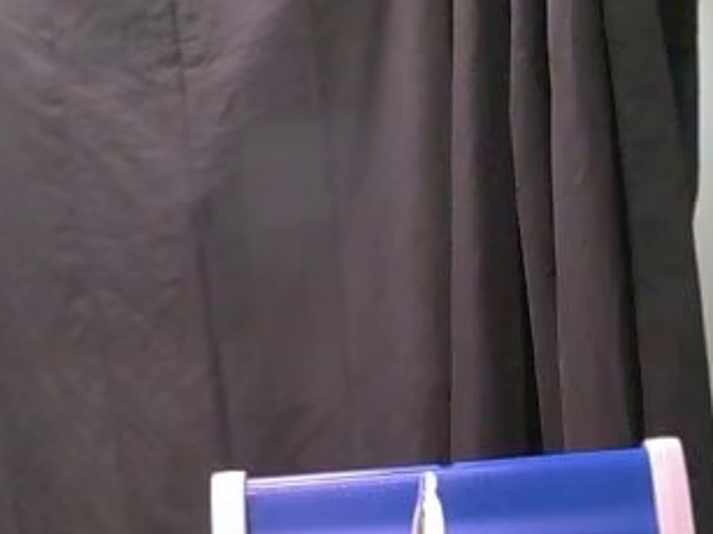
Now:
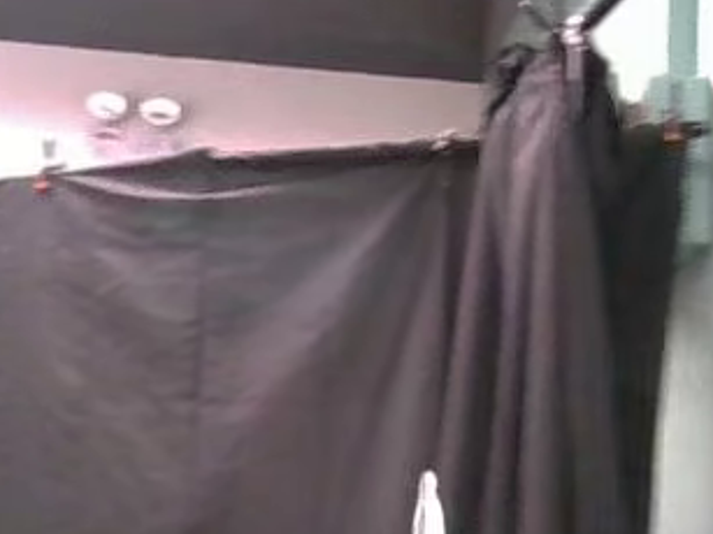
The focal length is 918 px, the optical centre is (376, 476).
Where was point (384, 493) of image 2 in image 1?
[398, 128]
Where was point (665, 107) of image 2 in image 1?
out of view
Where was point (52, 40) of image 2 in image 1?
out of view
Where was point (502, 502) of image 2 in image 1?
[529, 87]
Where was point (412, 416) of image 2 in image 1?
[417, 36]
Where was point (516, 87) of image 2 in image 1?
out of view
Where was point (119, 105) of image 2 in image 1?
out of view
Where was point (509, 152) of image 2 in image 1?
out of view
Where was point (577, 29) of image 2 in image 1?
out of view
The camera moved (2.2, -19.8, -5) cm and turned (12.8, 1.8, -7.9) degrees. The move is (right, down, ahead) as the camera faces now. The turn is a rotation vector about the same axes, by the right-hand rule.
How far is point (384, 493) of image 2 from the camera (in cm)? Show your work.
Match in image 1: (398, 128)
Lens distortion: small
Without the rotation = (398, 128) rotated by (-12.8, -1.8, 7.9) degrees = (400, 351)
Parallax in y = 351 - 493 = -142 px
Pixels from centre = 351 - 476 = -125 px
Depth = (focal length * move down - pixels from centre * move ahead) / parallax = (918 * (-19.8) - (-125) * (-5)) / (-142) = (-18176.4 - 625) / (-142) = -18801.4 / (-142) = 132.4 cm
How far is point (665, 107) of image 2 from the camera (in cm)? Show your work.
Match in image 1: out of view, so can't triangulate
Depth by eye ≈ 129.1 cm
